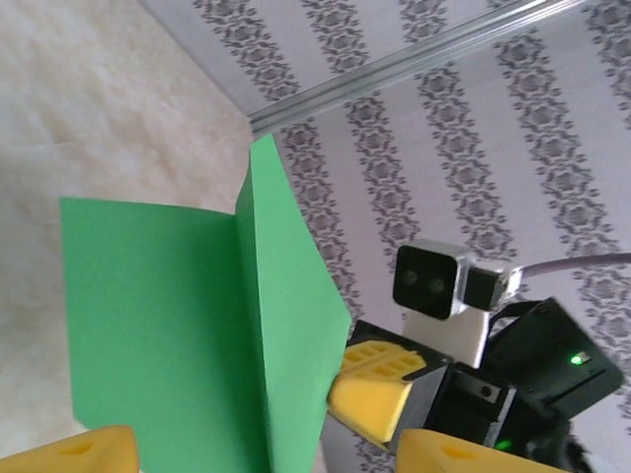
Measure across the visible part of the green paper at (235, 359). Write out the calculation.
Physical span ≈ 13.1 cm
Endpoints: (74, 409), (349, 324)
Span in the image = √((349 - 74)² + (409 - 324)²) = 288 px
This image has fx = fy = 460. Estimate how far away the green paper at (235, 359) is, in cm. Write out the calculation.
Distance from the camera = focal length × physical span / span in the image = 460 × 13.1 / 288 = 20.9 cm
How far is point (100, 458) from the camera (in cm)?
7.6
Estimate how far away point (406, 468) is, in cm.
8.9
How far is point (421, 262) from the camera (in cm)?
27.5
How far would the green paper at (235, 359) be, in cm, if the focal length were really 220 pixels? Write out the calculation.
Distance from the camera = focal length × physical span / span in the image = 220 × 13.1 / 288 = 10.0 cm
